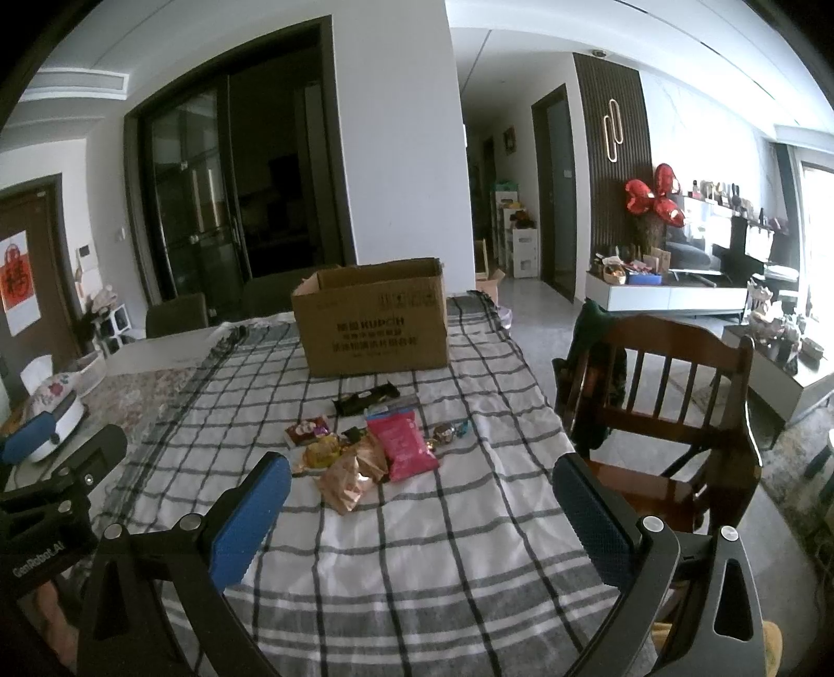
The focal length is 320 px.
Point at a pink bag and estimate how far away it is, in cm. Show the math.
Location: (406, 450)
Edge pixels: (390, 415), (416, 474)
Span in pixels = √((416 - 390)² + (474 - 415)²) = 64 px
Actual span ≈ 6.9 cm
Depth = focal length × actual span / span in pixels = 320 × 6.9 / 64 = 34.5 cm
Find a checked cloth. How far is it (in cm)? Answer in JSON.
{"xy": [458, 569], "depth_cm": 22.1}
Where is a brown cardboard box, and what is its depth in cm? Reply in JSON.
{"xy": [363, 318], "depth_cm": 46.7}
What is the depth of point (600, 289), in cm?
210.4
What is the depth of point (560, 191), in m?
2.708
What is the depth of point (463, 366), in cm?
51.2
